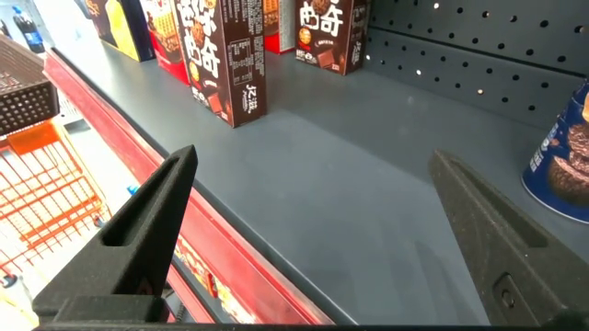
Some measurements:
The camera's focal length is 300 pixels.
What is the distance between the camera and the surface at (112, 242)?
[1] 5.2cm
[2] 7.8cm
[2]
